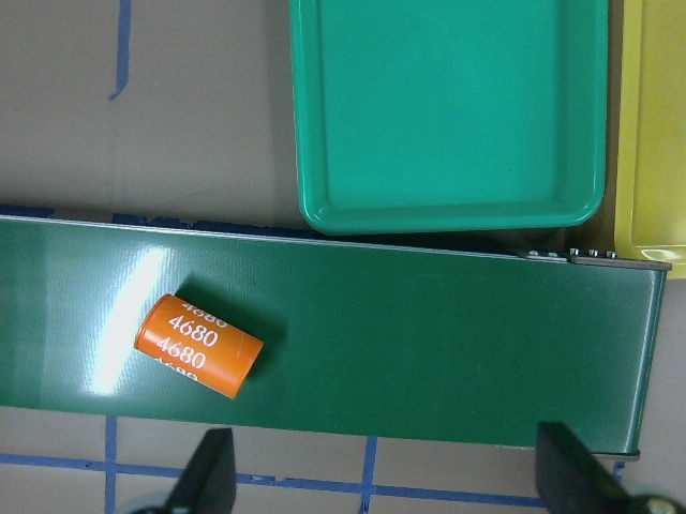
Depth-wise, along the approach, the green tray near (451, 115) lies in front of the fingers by 0.282 m.
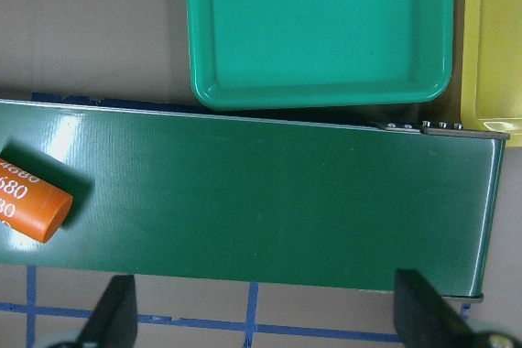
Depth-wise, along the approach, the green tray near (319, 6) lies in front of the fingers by 0.282 m.
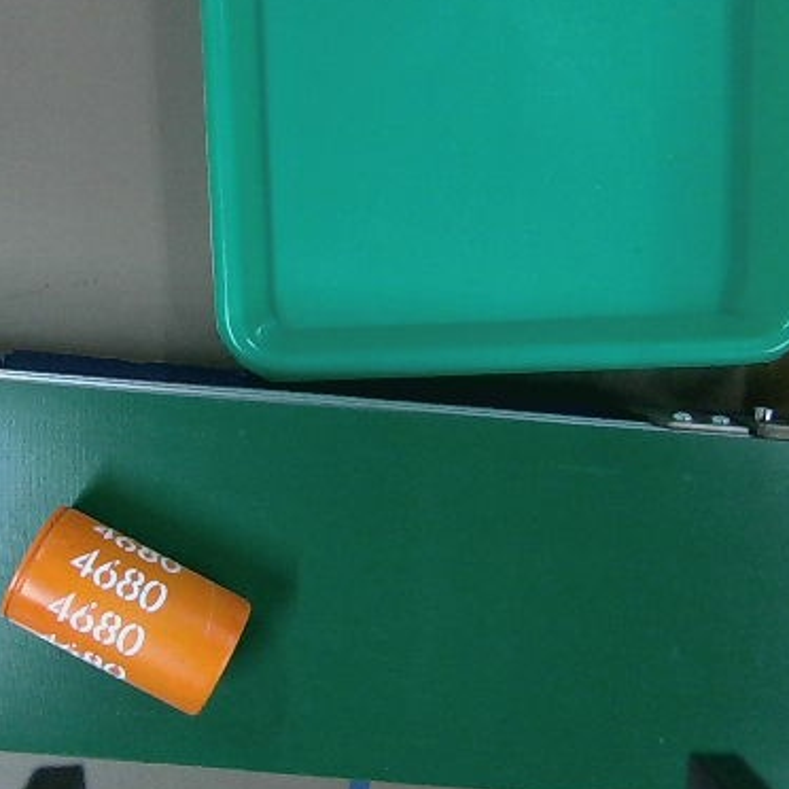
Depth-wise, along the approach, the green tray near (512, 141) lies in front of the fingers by 0.279 m.
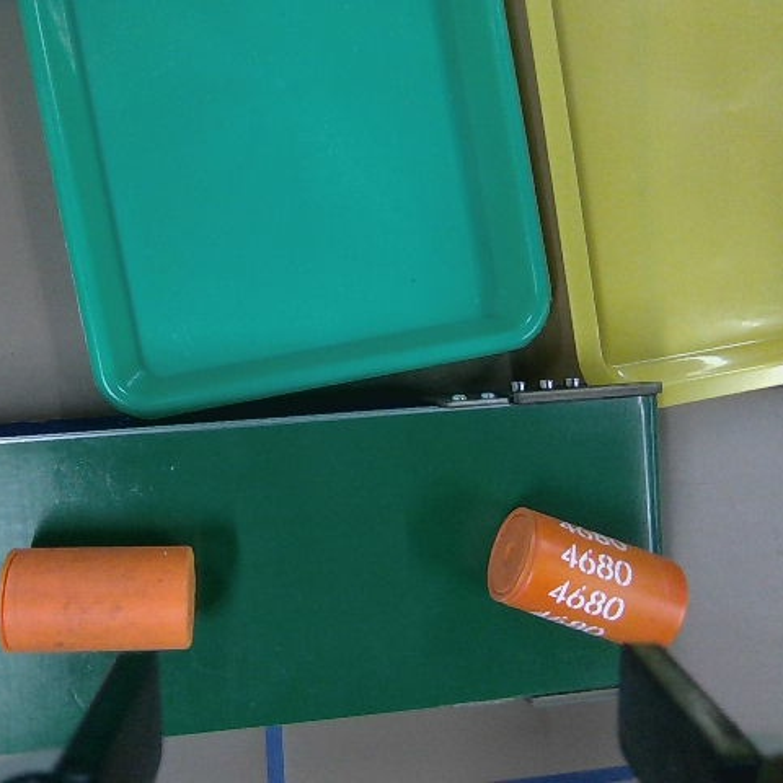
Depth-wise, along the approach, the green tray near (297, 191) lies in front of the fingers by 0.281 m.
